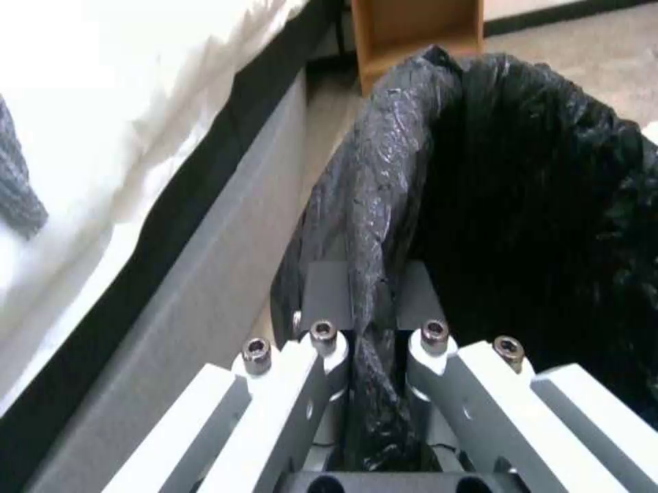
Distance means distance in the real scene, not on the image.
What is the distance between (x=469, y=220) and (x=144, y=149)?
0.32 meters

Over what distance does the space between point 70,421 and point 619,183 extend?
45.4 cm

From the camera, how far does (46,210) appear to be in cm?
22.6

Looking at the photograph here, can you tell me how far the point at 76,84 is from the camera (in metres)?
0.26

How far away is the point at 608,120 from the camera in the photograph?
0.17 meters

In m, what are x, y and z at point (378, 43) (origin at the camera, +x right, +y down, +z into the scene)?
(0.188, -0.607, 1.303)

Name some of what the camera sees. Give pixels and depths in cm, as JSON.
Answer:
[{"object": "bin", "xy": [534, 205], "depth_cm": 18.4}]

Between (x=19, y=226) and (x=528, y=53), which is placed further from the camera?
(x=528, y=53)

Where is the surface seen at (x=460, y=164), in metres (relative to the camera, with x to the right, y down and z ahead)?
(0.066, -0.033, 0.170)

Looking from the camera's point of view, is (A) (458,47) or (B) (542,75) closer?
(B) (542,75)

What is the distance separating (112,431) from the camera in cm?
35.8

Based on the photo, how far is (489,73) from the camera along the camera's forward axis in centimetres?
15.3

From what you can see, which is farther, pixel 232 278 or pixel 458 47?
pixel 458 47

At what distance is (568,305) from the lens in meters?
0.20

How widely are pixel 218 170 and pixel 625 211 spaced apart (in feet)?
1.66

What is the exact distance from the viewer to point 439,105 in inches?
5.42

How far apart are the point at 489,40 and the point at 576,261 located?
1341 millimetres

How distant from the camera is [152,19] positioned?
0.34 meters
